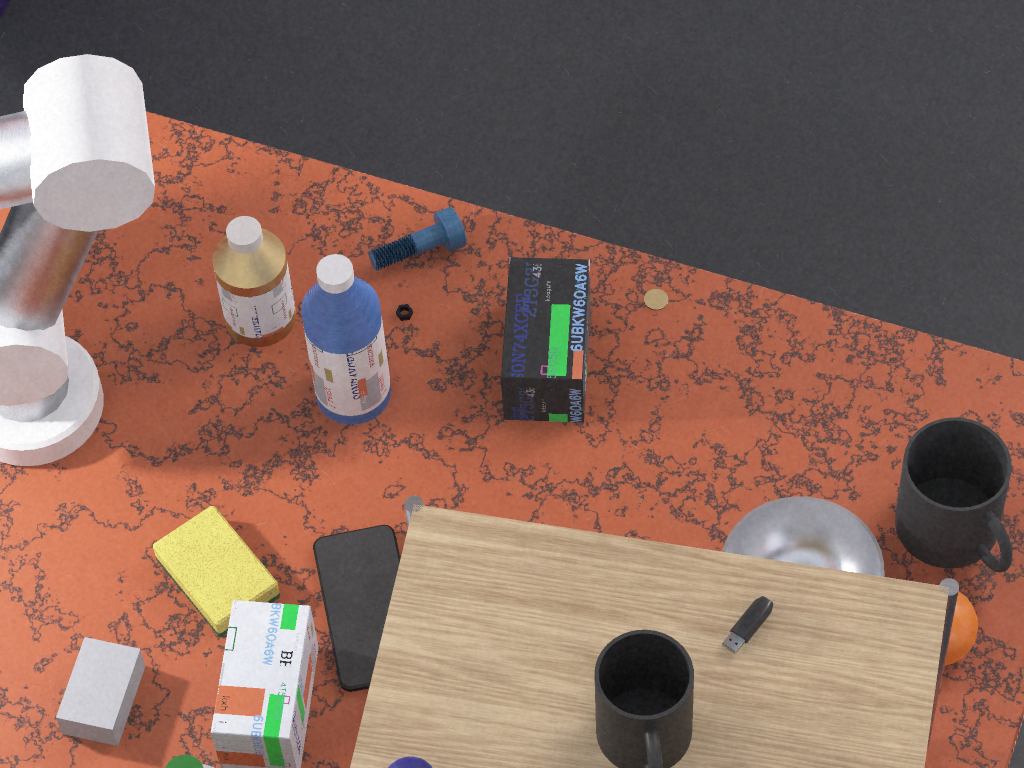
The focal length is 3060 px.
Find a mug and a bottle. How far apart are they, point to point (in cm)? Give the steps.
Mug: at (954, 495), depth: about 257.9 cm
Bottle: at (254, 284), depth: about 260.4 cm
Gap across the image: about 61.9 cm
Depth gap = 260.4 - 257.9 = 2.5 cm
Total distance = sqrt(gap across the image^2 + depth gap^2) = sqrt(61.9^2 + 2.5^2) = 62.0 cm
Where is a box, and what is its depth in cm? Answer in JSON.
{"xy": [265, 686], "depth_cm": 242.8}
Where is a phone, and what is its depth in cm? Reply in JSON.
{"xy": [357, 596], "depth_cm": 254.4}
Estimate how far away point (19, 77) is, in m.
3.649
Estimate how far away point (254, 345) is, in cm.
268.4
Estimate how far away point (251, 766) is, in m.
2.458
